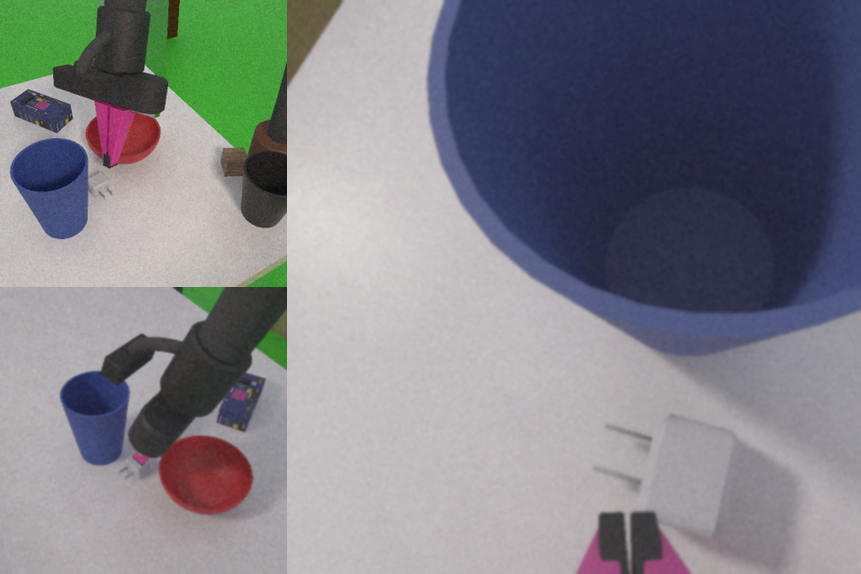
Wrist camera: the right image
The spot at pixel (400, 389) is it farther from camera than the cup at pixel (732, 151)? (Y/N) Y
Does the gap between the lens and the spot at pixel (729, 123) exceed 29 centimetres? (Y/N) N
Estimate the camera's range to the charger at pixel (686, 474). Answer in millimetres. 147 millimetres
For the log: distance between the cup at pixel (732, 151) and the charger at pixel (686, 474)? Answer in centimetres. 9.7 centimetres
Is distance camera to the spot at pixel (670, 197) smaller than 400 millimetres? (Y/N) Y
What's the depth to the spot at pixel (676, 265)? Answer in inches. 7.2 inches
